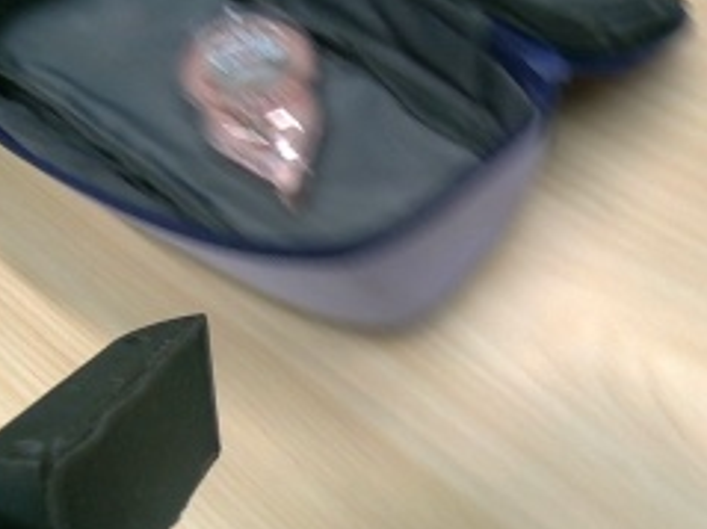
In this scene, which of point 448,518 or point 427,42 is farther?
point 427,42

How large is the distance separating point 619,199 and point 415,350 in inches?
3.65

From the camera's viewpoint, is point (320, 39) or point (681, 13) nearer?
point (681, 13)

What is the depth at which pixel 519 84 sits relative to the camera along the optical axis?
0.210 meters

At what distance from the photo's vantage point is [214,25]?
0.906ft

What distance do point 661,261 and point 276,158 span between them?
13.8cm

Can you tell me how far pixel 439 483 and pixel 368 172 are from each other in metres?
0.111

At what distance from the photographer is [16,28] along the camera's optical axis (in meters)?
0.276

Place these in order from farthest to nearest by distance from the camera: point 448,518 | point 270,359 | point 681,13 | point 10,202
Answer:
point 10,202
point 681,13
point 270,359
point 448,518

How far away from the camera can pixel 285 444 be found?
0.188 meters

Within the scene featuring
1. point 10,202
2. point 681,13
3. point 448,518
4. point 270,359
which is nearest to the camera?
point 448,518

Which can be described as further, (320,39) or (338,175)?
(320,39)

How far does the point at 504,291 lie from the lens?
20.6 centimetres

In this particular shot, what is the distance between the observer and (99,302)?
8.71 inches

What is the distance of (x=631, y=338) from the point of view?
191mm

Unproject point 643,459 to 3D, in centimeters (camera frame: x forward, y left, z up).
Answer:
(17.2, -8.3, -5.6)

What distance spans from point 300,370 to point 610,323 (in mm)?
99

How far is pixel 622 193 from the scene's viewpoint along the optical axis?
221 millimetres

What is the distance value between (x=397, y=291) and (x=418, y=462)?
1.95 inches

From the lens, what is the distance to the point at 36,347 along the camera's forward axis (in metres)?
0.215

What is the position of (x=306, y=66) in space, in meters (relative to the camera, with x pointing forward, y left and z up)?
(0.258, 0.017, 0.077)

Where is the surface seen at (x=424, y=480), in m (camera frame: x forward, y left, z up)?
(0.177, -0.020, -0.061)

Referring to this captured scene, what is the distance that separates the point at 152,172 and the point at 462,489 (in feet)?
0.465
